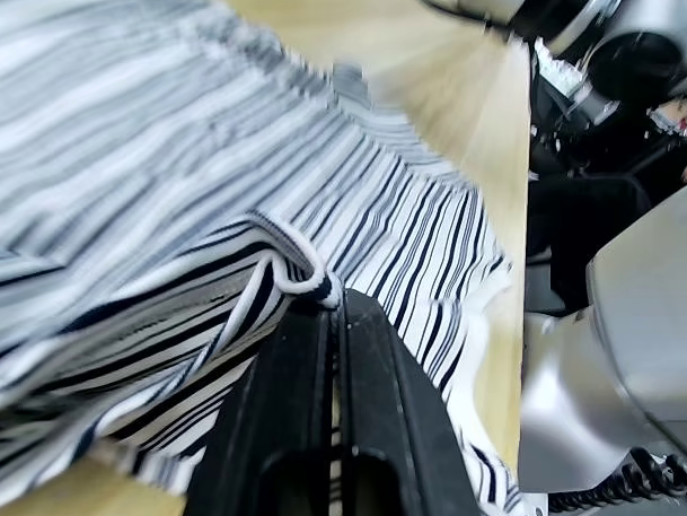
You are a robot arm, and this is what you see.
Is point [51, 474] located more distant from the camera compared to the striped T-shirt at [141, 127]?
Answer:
no
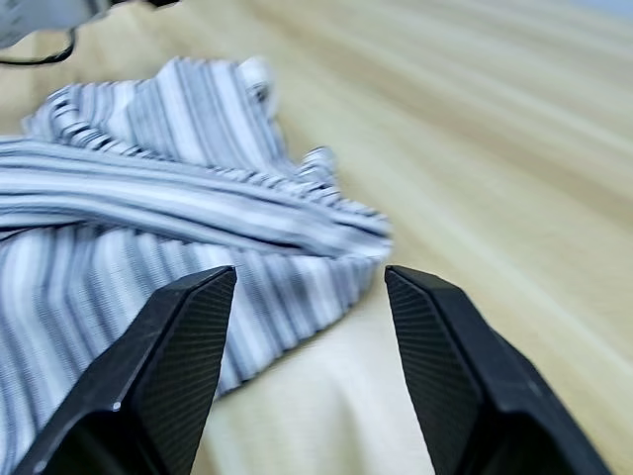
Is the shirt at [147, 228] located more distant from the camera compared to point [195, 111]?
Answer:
no
